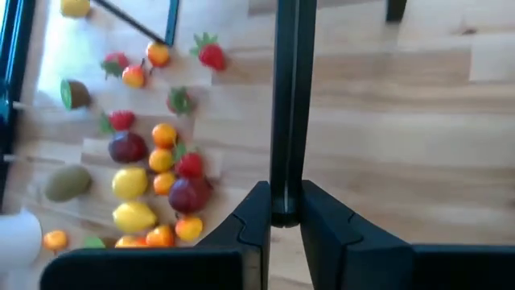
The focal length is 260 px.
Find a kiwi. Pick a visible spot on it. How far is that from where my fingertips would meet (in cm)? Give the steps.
Where the fingertips would meet: pixel (288, 190), depth ~ 10.9 cm
Kiwi: pixel (68, 181), depth ~ 40.0 cm
Ahead = object depth - fingertip depth = 40.0 - 10.9 = 29.1 cm
Right of the fingertips ~ -31.2 cm
Down from the fingertips ~ 3.8 cm
Total distance = sqrt(ahead**2 + right**2 + down**2) = sqrt(29.1**2 + (-31.2)**2 + 3.8**2) = 42.8 cm
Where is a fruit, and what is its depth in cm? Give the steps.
Position in the image: (127, 148)
Opposite edges: (125, 131), (129, 162)
Size in pixels = sqrt((129 - 125)**2 + (162 - 131)**2) = 31 px
True size ~ 4.4 cm
Depth = focal length * true size / size in pixels = 260 * 4.4 / 31 = 36.9 cm
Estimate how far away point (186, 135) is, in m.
0.361
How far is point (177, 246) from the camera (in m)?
0.351
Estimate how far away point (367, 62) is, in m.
0.278
